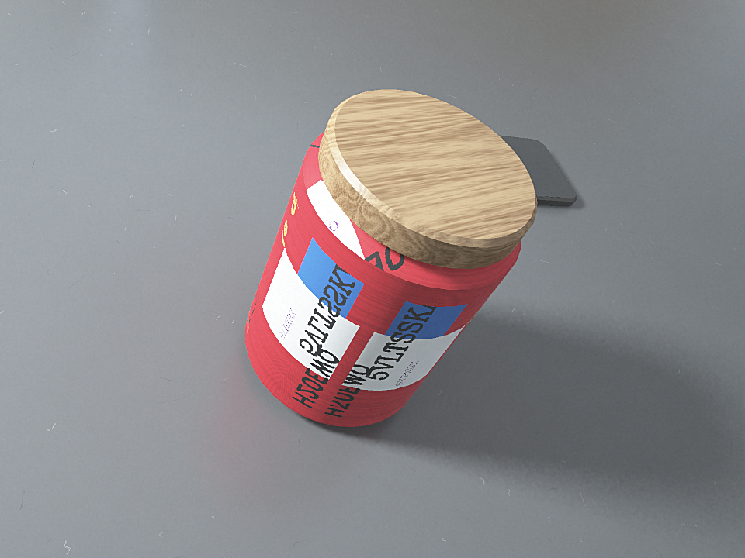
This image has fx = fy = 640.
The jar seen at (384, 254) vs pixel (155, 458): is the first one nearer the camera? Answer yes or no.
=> yes
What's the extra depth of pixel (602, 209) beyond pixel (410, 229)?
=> roughly 295mm
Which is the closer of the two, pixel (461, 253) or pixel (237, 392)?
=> pixel (461, 253)
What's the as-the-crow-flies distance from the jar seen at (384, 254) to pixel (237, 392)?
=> roughly 115mm
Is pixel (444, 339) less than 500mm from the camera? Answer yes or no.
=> yes
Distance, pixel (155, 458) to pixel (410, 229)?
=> roughly 142mm
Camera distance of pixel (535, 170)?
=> roughly 485mm
